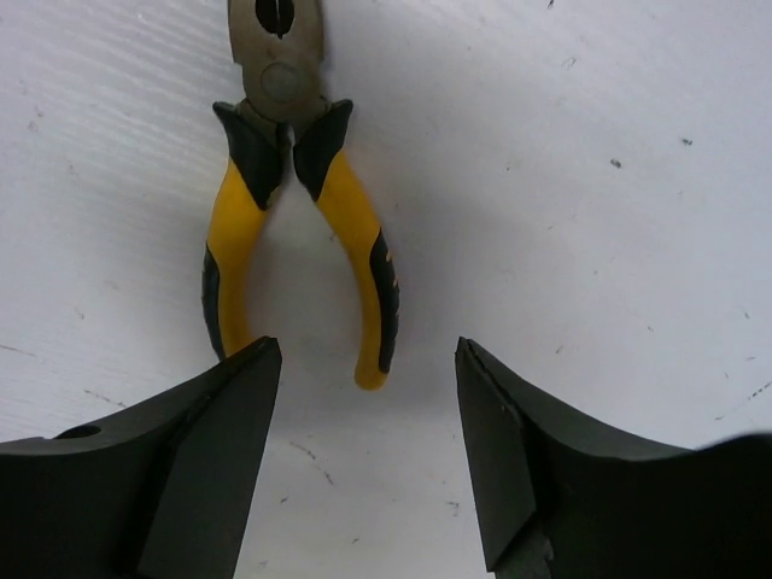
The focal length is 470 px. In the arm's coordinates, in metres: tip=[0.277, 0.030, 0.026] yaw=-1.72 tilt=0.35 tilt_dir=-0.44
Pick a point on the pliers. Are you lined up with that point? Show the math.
Pliers: pixel (278, 35)
Where the gripper would land: (364, 333)
Offset right in the picture ~ -0.019 m
Offset up in the picture ~ 0.086 m
Picture right, in the arm's axes = (cos(yaw), sin(yaw)) = (cos(-1.72), sin(-1.72)) = (-0.149, -0.989)
Picture up, in the arm's axes = (-sin(yaw), cos(yaw)) = (0.989, -0.149)
Move = offset right * picture right + offset up * picture up = -0.019 * (-0.149, -0.989) + 0.086 * (0.989, -0.149) = (0.088, 0.006) m
Goal = tip + move = (0.277, 0.030) + (0.088, 0.006) = (0.365, 0.036) m
Distance to move = sqrt(0.088**2 + 0.006**2) = 0.088 m
Lined up (within 0.02 m)? 0.088 >= 0.02, so no
